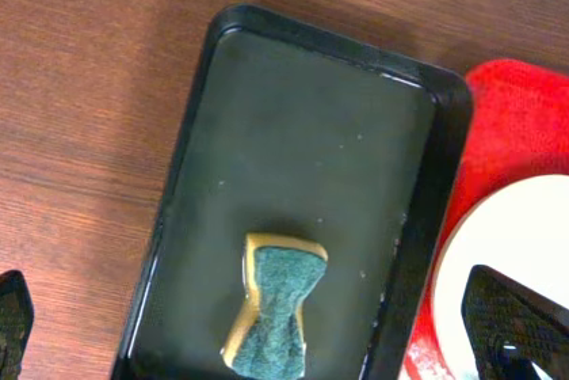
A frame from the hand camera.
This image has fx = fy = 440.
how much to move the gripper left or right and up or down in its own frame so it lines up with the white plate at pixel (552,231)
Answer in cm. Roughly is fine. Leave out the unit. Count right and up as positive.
(24, -15)

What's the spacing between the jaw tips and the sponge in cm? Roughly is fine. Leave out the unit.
20

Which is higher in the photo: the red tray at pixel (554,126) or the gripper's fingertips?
the red tray at pixel (554,126)

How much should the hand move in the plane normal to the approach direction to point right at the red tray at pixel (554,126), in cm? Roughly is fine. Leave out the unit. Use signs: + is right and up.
(24, -8)

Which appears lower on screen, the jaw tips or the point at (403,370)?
the point at (403,370)

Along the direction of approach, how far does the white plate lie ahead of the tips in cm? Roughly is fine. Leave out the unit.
21

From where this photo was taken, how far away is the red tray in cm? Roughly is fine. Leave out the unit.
35

